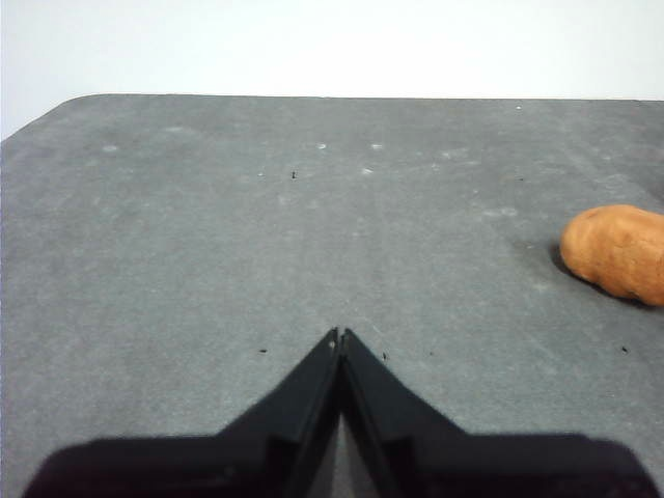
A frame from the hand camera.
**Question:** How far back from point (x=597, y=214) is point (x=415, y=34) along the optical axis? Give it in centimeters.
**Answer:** 34.9

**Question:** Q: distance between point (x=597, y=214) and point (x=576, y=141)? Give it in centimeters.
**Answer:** 29.2

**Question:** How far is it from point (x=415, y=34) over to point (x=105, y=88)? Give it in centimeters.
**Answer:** 46.5

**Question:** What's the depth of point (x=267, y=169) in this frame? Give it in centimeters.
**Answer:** 49.5

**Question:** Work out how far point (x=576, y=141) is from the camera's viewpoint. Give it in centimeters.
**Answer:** 58.0

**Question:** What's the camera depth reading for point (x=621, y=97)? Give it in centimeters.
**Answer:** 73.7

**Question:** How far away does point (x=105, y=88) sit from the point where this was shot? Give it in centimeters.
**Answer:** 70.8

